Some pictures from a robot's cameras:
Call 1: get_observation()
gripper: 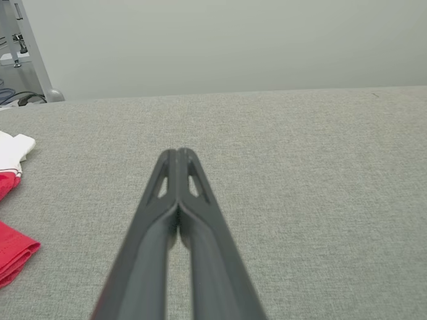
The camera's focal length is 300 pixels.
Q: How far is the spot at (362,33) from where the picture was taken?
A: Approximately 627 mm
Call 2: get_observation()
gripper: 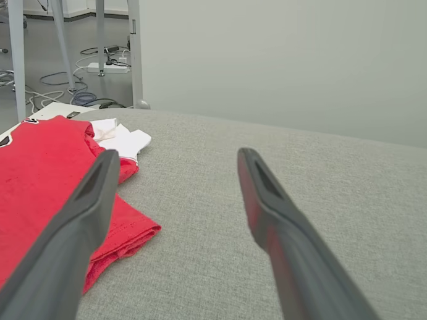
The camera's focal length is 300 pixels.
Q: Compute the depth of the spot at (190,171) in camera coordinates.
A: Approximately 365 mm
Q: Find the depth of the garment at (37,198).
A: Approximately 243 mm
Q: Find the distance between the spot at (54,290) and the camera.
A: Approximately 58 mm
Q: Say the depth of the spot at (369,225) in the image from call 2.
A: Approximately 318 mm
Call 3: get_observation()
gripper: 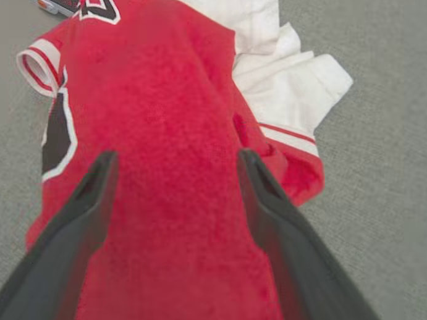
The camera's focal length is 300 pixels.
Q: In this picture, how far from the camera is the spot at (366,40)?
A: Approximately 245 mm
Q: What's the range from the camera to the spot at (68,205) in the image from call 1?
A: Approximately 280 mm
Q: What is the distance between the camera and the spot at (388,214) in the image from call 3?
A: Approximately 205 mm
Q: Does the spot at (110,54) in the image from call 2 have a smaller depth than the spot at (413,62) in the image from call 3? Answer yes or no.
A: No
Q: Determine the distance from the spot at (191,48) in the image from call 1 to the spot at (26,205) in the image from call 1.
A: Approximately 482 mm
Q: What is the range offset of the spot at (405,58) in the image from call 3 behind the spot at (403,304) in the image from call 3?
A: Approximately 53 mm
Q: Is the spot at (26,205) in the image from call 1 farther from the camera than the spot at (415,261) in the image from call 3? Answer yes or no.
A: Yes
